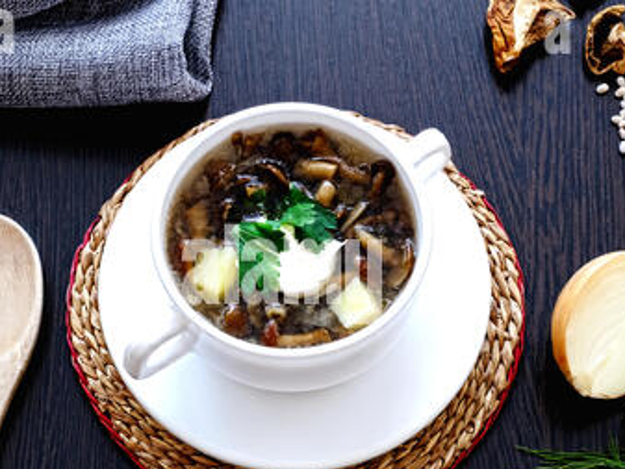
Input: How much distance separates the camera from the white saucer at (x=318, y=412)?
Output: approx. 64.4 cm
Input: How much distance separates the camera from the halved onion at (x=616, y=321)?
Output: approx. 69.3 cm
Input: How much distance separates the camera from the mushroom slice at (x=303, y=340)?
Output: approx. 61.4 cm
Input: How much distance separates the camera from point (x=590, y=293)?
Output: approx. 68.8 cm
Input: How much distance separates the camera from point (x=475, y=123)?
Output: approx. 75.6 cm
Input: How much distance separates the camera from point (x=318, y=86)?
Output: approx. 76.5 cm
